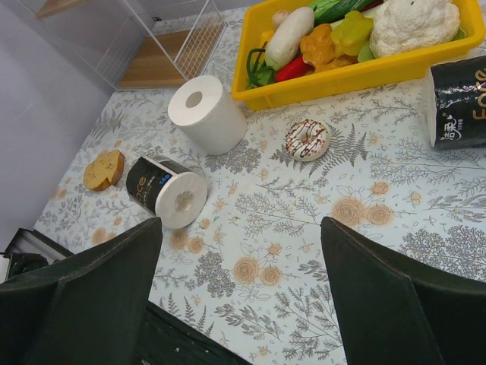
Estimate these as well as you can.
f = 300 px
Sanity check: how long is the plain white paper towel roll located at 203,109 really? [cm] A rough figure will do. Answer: 14 centimetres.
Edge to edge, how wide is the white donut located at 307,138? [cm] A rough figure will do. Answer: 6 centimetres.
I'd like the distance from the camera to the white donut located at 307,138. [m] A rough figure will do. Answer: 0.47 metres.
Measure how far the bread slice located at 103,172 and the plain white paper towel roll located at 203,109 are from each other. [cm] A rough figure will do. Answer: 32 centimetres.
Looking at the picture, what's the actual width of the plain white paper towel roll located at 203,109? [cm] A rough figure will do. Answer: 10 centimetres.
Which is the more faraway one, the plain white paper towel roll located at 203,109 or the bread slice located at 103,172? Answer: The bread slice.
